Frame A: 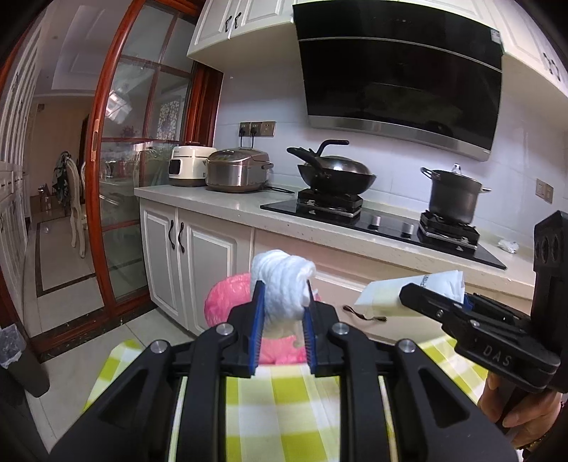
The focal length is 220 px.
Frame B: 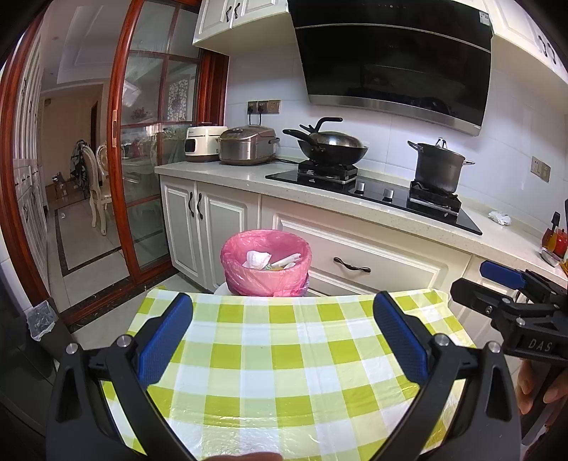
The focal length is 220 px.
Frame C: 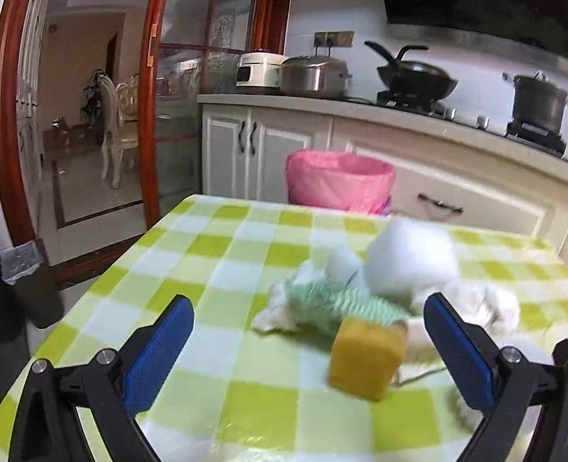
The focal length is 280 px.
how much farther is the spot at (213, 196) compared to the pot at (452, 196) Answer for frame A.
About 11.3 inches.
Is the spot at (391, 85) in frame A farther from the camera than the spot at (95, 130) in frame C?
No.
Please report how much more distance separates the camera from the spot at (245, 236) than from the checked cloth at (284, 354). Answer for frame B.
About 11.8 inches.
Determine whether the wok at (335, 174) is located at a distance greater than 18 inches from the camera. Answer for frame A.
Yes.
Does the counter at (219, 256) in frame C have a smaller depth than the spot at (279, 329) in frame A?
No.
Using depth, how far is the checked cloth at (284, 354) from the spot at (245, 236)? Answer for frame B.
About 15.3 inches.
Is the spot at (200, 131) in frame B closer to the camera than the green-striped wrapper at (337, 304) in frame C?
No.
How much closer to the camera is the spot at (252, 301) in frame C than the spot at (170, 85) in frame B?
31.1 inches.
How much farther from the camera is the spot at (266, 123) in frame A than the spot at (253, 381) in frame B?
33.9 inches.
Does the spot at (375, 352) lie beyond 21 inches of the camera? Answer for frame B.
No.
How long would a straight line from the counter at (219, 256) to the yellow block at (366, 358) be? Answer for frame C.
About 9.7 inches.
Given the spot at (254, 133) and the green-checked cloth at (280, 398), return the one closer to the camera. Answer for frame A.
The green-checked cloth at (280, 398).
